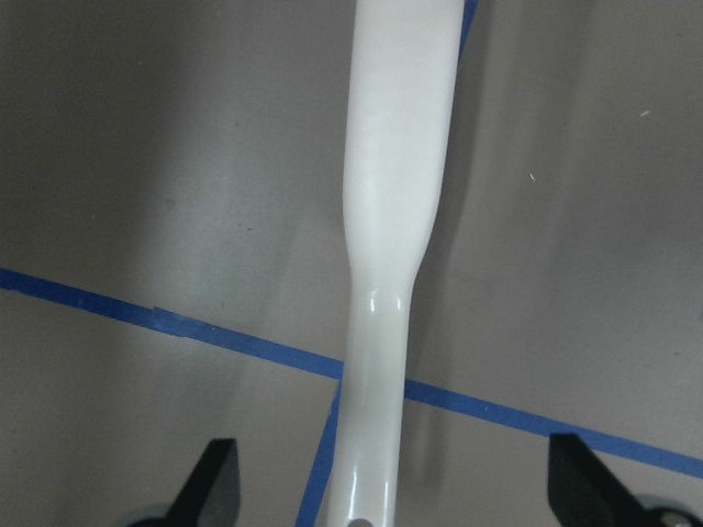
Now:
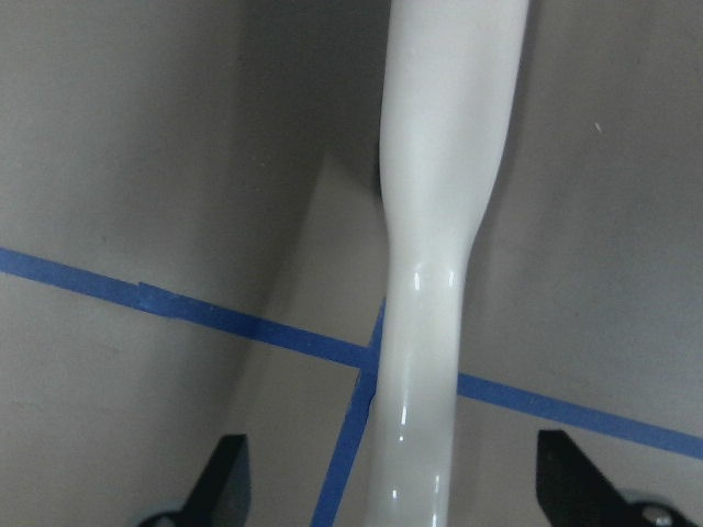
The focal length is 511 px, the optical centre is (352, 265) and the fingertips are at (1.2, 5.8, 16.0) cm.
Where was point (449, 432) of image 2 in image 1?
[396, 438]
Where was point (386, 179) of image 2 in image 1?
[346, 225]
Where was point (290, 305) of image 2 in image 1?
[279, 326]
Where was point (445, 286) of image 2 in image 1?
[393, 311]
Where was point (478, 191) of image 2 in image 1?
[417, 235]
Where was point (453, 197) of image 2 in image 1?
[397, 239]
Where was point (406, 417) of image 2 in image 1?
[361, 421]
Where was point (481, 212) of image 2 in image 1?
[422, 252]
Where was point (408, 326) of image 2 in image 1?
[363, 345]
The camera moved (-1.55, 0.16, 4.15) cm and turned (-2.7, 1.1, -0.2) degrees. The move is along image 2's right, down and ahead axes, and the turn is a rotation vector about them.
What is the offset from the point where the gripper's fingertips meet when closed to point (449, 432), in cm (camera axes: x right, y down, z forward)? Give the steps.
Same point in image 1: (396, 438)
Lens distortion: small
Corrected for the turn = (396, 438) rotated by (2.7, -1.1, 0.2) degrees = (385, 411)
Disparity in x = 385 - 449 = -64 px
Pixels from centre = 385 - 352 = 33 px
Depth = (focal length * move right - pixels from centre * move ahead) / disparity = (511 * (-1.55) - 33 * 4.15) / (-64) = (-792.05 - 136.95) / (-64) = -929 / (-64) = 14.5 cm
Right of the camera = (x - centre x) * depth / focal length = (449 - 352) * 14.5 / 511 = 2.8 cm
Down from the camera = (y - centre y) * depth / focal length = (432 - 265) * 14.5 / 511 = 4.7 cm
Offset = (right, down, depth) - fingertips = (2.8, 4.7, 14.5) - (1.2, 5.8, 16.0) = (1.6, -1.1, -1.5) cm
If I closed now, would that point be between the fingertips? maybe
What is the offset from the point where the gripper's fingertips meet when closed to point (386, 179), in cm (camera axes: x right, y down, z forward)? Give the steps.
Same point in image 1: (346, 225)
Lens distortion: small
Corrected for the turn = (346, 225) rotated by (2.7, -1.1, 0.2) degrees = (336, 201)
Disparity in x = 336 - 386 = -50 px
Pixels from centre = 336 - 352 = -16 px
Depth = (focal length * move right - pixels from centre * move ahead) / disparity = (511 * (-1.55) - (-16) * 4.15) / (-50) = (-792.05 - (-66.4)) / (-50) = -725.65 / (-50) = 14.5 cm
Right of the camera = (x - centre x) * depth / focal length = (386 - 352) * 14.5 / 511 = 1.0 cm
Down from the camera = (y - centre y) * depth / focal length = (179 - 265) * 14.5 / 511 = -2.4 cm
Offset = (right, down, depth) - fingertips = (1.0, -2.4, 14.5) - (1.2, 5.8, 16.0) = (-0.2, -8.2, -1.5) cm
If I closed now, would that point be between the fingertips? no
